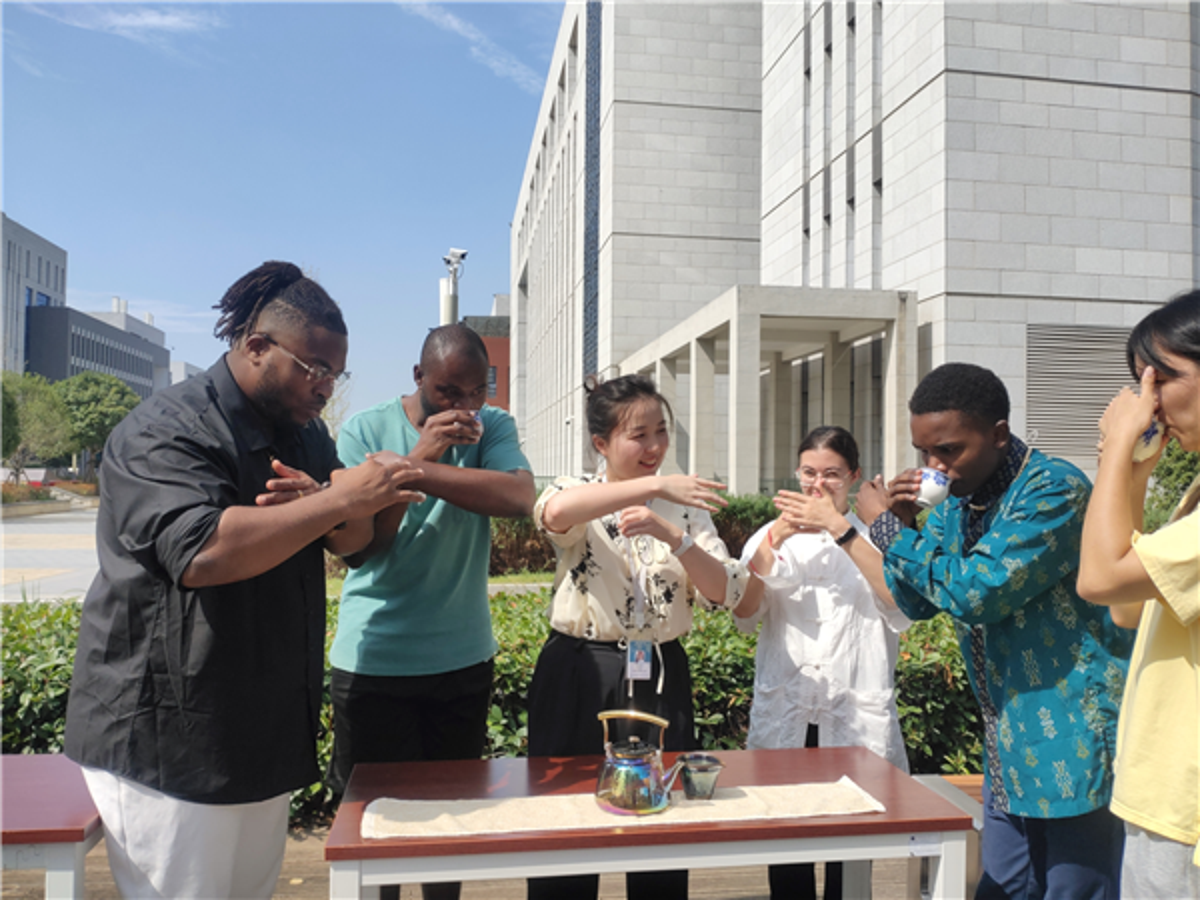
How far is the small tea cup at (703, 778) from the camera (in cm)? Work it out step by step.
Edge pixels: (700, 752), (700, 800)
True span ≈ 13.1 cm
Span in pixels = 800 - 752 = 48 px
Focal length ≈ 830 px
Depth = focal length · true span / span in pixels = 830 · 13.1 / 48 = 226.5 cm
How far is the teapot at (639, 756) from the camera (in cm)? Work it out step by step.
Edge pixels: (639, 711), (639, 815)
True span ≈ 27.2 cm
Span in pixels = 815 - 711 = 104 px
Depth = focal length · true span / span in pixels = 830 · 27.2 / 104 = 217.1 cm
